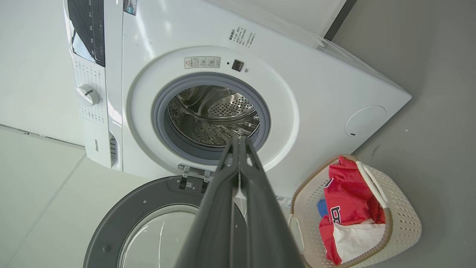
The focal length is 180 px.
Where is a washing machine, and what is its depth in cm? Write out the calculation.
Pixel: (202, 73)
Edge pixels: (77, 98), (410, 98)
Apparent size = 410 - 77 = 333 px
Actual size: about 87.4 cm
Distance from the camera = focal length * actual size / apparent size = 180 * 87.4 / 333 = 47.2 cm
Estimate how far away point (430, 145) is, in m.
0.428
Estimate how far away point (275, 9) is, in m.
0.839
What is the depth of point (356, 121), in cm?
51.5
